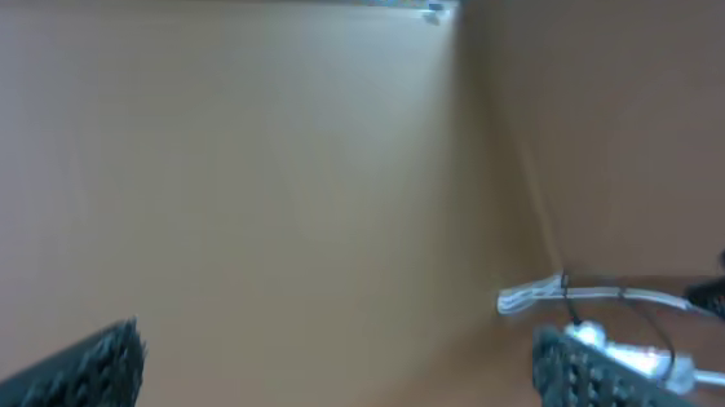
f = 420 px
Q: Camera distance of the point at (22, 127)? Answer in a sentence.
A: Relative to the camera, the point at (22, 127) sits at a depth of 54.0 cm.
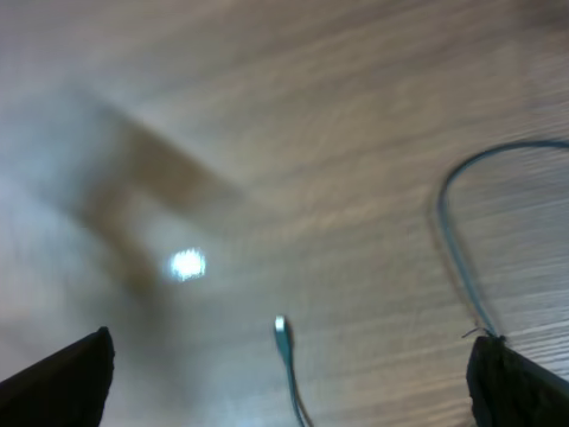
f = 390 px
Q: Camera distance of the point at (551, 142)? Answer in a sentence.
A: Relative to the camera, the point at (551, 142) sits at a depth of 28.7 cm.
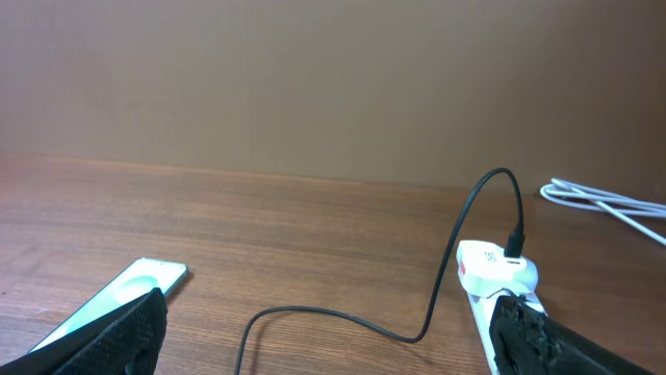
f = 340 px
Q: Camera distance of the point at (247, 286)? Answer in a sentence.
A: Relative to the camera, the point at (247, 286) sits at a depth of 37.1 cm.
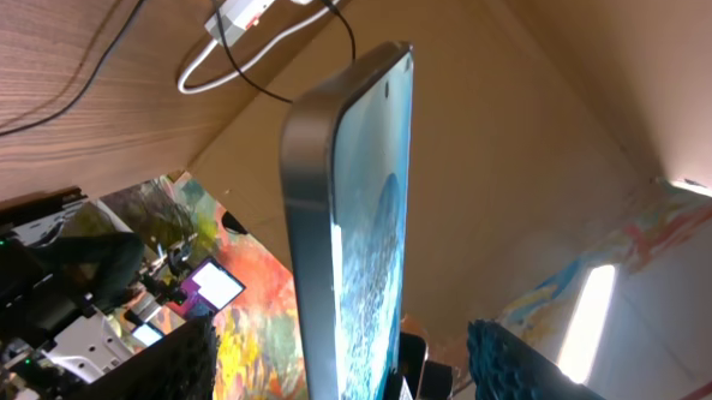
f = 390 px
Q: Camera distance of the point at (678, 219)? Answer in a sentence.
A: Relative to the camera, the point at (678, 219) sits at a depth of 224.4 cm.
